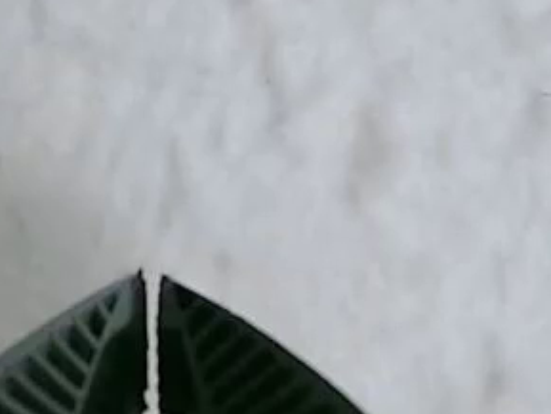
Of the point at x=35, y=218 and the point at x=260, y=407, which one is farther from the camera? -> the point at x=35, y=218
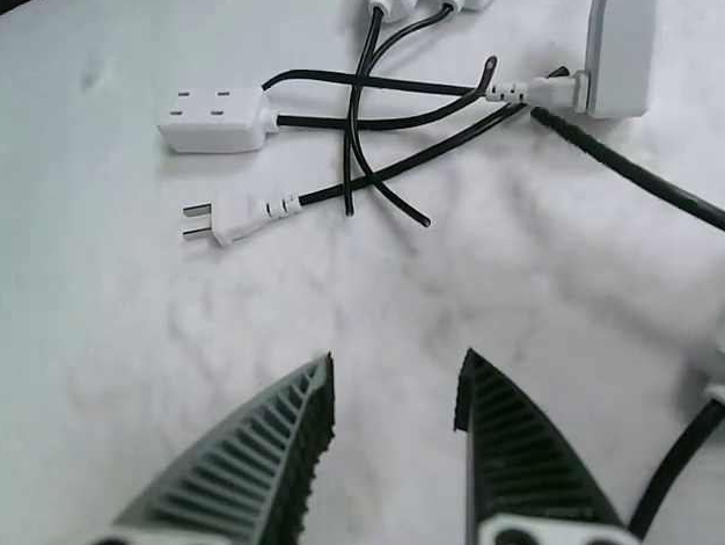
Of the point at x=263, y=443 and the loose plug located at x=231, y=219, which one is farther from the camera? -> the loose plug located at x=231, y=219
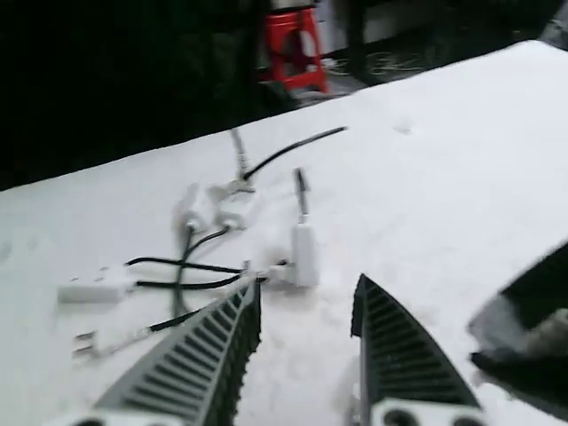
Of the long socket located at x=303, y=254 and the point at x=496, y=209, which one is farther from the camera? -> the point at x=496, y=209
